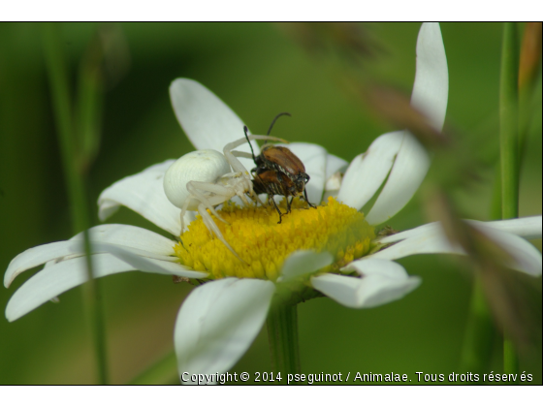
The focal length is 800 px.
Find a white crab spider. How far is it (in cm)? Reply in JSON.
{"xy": [210, 182], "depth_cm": 7.2}
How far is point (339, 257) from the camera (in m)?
0.062
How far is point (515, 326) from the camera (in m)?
0.034
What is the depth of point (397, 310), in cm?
8.8
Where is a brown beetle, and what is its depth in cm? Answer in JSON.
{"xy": [279, 172], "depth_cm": 7.0}
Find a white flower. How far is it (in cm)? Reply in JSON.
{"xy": [248, 298], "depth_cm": 5.7}
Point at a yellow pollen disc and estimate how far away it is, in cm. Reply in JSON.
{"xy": [274, 238], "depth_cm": 6.4}
